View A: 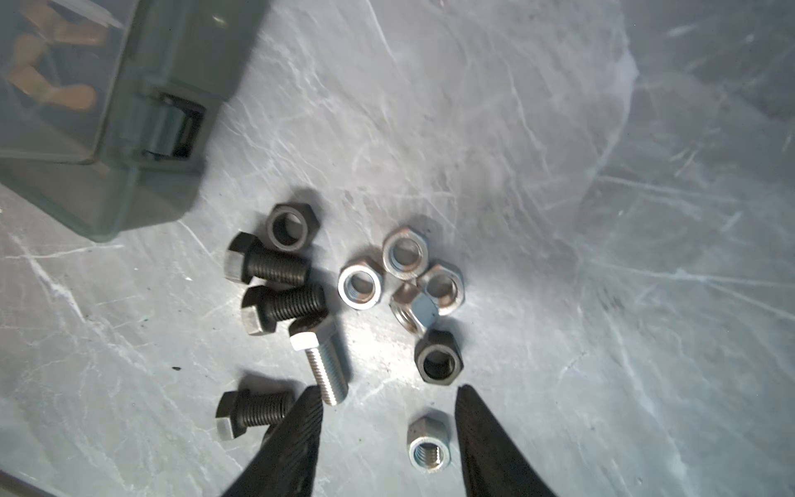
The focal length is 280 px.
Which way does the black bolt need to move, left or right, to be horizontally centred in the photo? Right
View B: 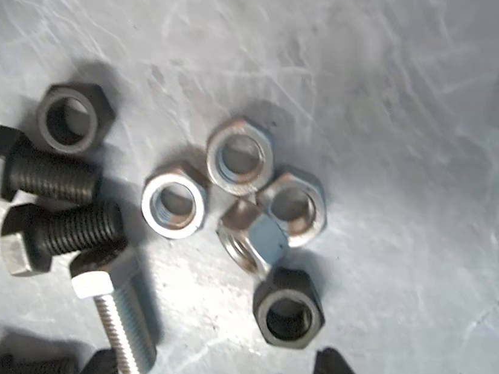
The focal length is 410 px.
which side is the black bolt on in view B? Left
